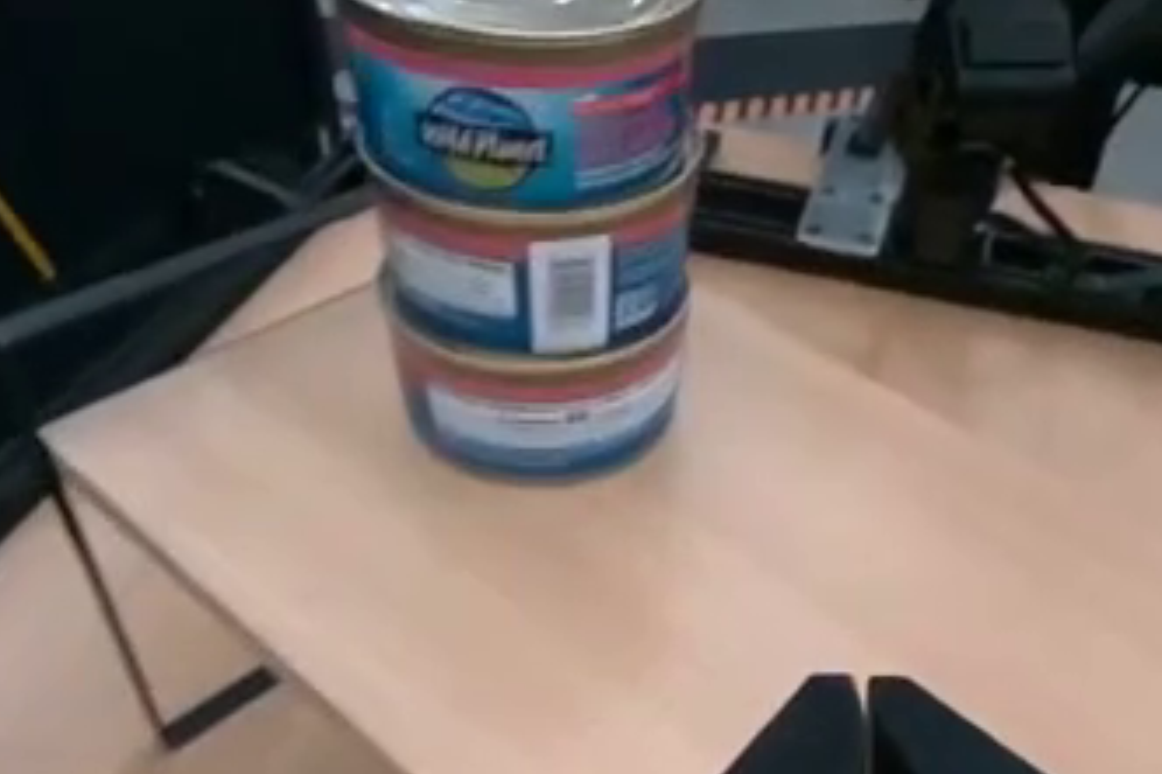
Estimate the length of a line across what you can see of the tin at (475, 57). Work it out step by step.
Physical size ≈ 7.2 cm
Edges: (348, 57), (687, 57)
Size in pixels = 687 - 348 = 339 px
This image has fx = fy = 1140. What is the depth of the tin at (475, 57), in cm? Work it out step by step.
Depth = focal length × physical size / size in pixels = 1140 × 7.2 / 339 = 24.2 cm
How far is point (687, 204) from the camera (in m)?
0.285
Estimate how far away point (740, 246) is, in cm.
70.1
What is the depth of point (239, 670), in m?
0.451
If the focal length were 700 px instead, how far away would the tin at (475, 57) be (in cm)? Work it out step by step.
Depth = focal length × physical size / size in pixels = 700 × 7.2 / 339 = 14.9 cm
